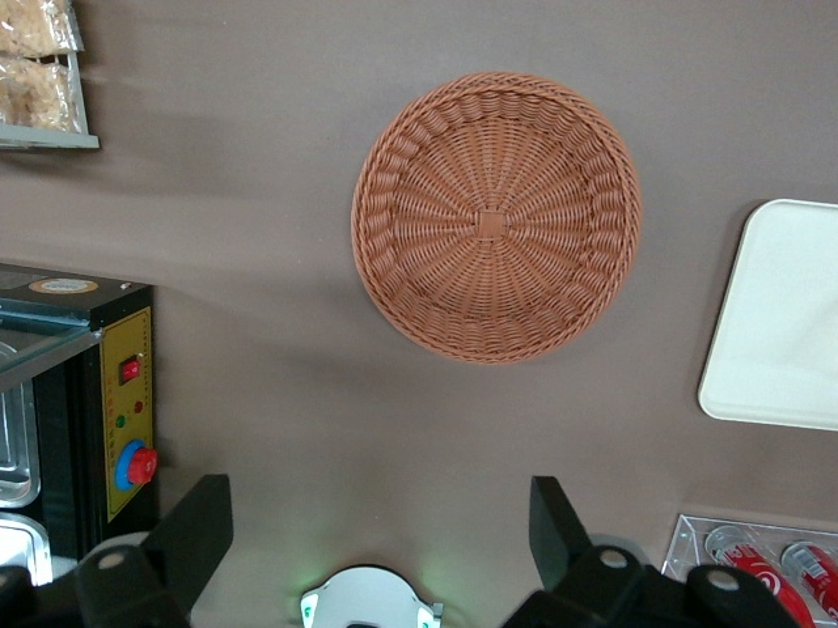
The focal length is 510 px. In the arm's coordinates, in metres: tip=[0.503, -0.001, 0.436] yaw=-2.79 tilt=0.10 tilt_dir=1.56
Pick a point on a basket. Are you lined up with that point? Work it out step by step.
Basket: pixel (495, 216)
Going straight down, the gripper lands at: (422, 271)
Offset right in the image ≈ 0.080 m
Offset up in the image ≈ 0.061 m
Image right, in the arm's axes = (cos(yaw), sin(yaw)) = (cos(-2.79), sin(-2.79)) = (-0.939, -0.344)
Image up, in the arm's axes = (-sin(yaw), cos(yaw)) = (0.344, -0.939)
Move = offset right × image right + offset up × image up = 0.080 × (-0.939, -0.344) + 0.061 × (0.344, -0.939) = (-0.054, -0.085) m
New position = tip + move = (0.503, -0.001) + (-0.054, -0.085) = (0.449, -0.086) m
Distance to move = √((-0.054)² + (-0.085)²) = 0.101 m
Lined up (within 0.02 m)? 0.101 ≥ 0.02, so no
